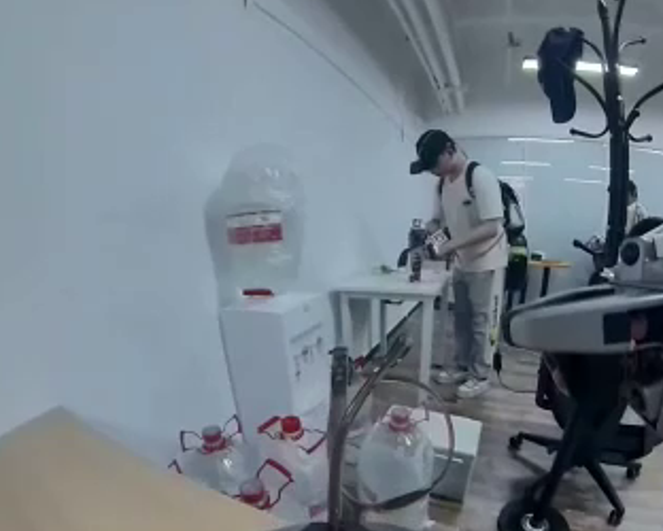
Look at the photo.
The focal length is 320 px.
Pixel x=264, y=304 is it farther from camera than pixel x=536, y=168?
Nope
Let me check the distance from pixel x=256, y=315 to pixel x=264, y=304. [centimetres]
4.7
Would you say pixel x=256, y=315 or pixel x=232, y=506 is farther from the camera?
pixel x=256, y=315
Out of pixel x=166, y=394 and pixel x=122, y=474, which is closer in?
pixel x=122, y=474
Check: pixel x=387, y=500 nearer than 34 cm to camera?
Nope
